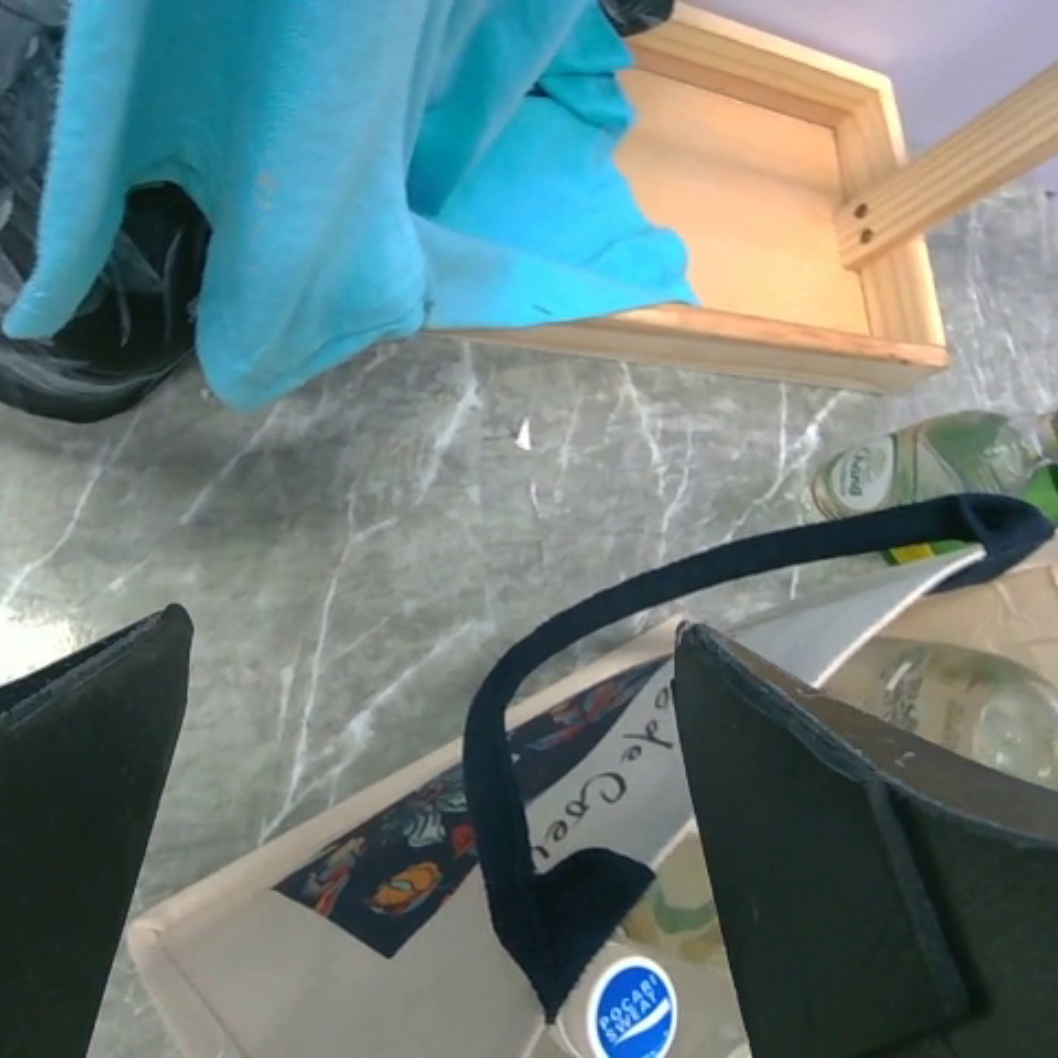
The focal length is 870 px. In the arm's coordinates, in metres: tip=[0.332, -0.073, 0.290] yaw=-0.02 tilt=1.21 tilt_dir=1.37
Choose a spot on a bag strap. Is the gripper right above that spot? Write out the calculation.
Bag strap: pixel (556, 915)
Going straight down, the gripper lands at: (188, 728)
Gap right in the image ≈ 0.041 m
Gap up in the image ≈ -0.049 m
Image right, in the arm's axes = (cos(yaw), sin(yaw)) = (cos(-0.02), sin(-0.02)) = (1.000, -0.020)
Image up, in the arm's axes = (-sin(yaw), cos(yaw)) = (0.020, 1.000)
Move = gap right × image right + gap up × image up = 0.041 × (1.000, -0.020) + (-0.049) × (0.020, 1.000) = (0.040, -0.050) m
Target = tip + move = (0.332, -0.073) + (0.040, -0.050) = (0.372, -0.123) m
Length of the move = √(0.040² + (-0.050)²) = 0.064 m
Lined up (within 0.02 m)? 0.064 ≥ 0.02, so no
